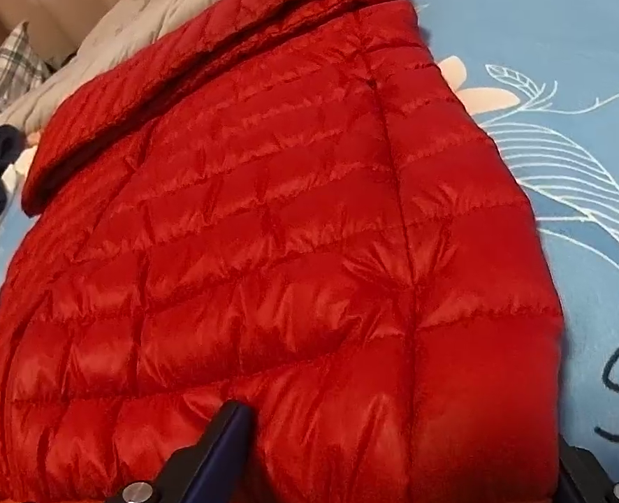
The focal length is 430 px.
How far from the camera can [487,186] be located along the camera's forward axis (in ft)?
0.402

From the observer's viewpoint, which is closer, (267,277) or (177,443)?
(177,443)

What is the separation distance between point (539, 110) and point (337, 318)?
12.0 centimetres

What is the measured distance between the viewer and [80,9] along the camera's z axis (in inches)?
52.54

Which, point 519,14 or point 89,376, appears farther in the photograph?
point 519,14

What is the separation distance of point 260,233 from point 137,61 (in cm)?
31.3

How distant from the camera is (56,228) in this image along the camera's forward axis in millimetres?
291

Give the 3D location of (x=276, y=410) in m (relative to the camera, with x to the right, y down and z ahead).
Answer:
(-0.009, 0.039, 0.103)

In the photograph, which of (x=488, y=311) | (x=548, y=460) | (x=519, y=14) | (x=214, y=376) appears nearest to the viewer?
(x=548, y=460)

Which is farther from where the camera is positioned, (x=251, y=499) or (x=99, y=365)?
(x=99, y=365)

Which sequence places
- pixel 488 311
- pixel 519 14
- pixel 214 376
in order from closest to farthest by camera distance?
1. pixel 488 311
2. pixel 214 376
3. pixel 519 14

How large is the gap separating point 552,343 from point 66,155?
1.290 ft

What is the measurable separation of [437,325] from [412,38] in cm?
17.7

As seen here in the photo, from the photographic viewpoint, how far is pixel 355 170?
154 millimetres

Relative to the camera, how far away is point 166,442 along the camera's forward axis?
11.0cm

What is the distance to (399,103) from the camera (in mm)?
176

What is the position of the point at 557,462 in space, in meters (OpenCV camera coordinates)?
(0.049, 0.042, 0.068)

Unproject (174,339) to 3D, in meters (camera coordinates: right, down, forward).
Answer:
(-0.044, 0.027, 0.131)

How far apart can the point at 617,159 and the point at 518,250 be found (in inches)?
2.43

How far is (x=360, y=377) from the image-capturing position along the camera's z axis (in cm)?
9.7

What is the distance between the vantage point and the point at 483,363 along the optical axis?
85 mm

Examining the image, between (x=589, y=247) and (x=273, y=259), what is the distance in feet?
0.320

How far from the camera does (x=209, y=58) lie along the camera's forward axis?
0.957 ft
